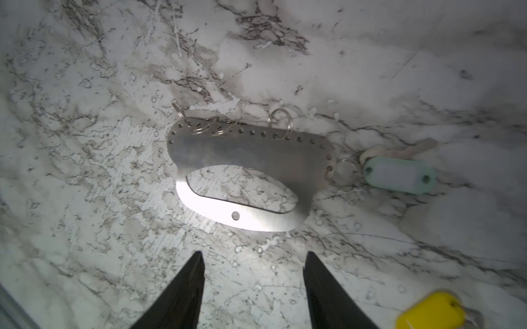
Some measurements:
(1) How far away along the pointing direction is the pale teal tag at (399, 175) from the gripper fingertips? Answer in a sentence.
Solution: Projected onto the approach axis, the distance from the fingertips to the pale teal tag at (399, 175) comes to 2.2 inches.
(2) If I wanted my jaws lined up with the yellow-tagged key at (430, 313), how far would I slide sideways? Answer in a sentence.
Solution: The lateral move that lines the hand up with the yellow-tagged key at (430, 313) is 5.0 inches right.
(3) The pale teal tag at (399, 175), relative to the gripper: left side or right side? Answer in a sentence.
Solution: With the gripper as reference, the pale teal tag at (399, 175) sits to the right.
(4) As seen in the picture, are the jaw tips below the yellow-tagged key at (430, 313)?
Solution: No.
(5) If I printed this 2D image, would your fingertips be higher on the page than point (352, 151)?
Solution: No.
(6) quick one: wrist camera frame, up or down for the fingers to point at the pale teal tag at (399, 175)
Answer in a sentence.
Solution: In the camera picture, the jaws need to travel toward the pale teal tag at (399, 175) by going up.
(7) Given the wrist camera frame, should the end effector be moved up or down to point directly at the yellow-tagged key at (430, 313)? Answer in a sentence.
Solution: To aim directly at the yellow-tagged key at (430, 313), the end effector must shift, in its own camera frame, down.
